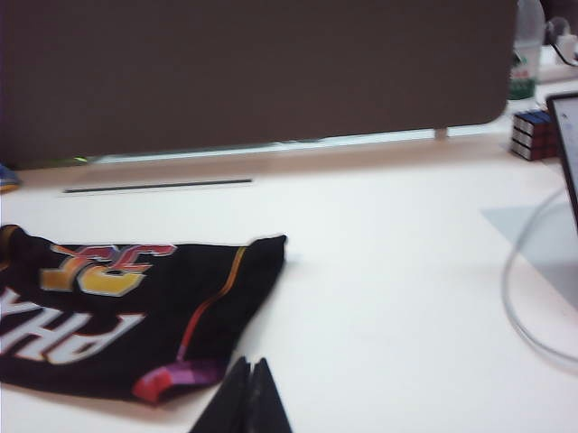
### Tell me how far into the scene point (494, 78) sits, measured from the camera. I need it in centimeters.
64.8 cm

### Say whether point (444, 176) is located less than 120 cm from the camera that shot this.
yep

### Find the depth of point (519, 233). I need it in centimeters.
45.4 cm

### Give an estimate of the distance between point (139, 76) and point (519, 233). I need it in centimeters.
66.4 cm

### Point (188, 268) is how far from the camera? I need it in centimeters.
46.5 cm

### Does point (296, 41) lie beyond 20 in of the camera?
yep

